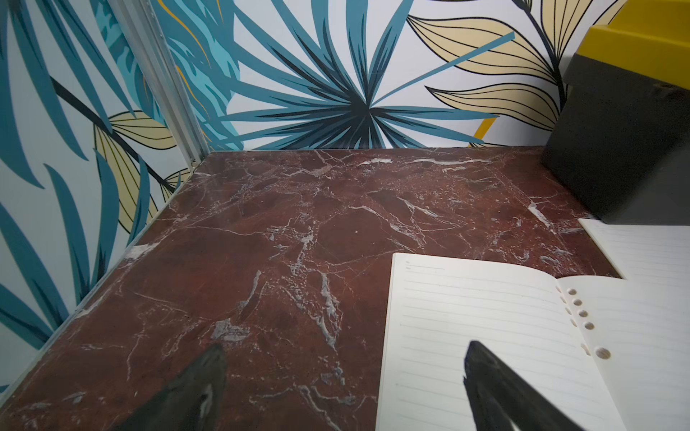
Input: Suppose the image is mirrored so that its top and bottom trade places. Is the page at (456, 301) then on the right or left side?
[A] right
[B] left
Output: A
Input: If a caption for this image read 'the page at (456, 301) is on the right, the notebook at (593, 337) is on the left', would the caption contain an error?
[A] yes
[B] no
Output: A
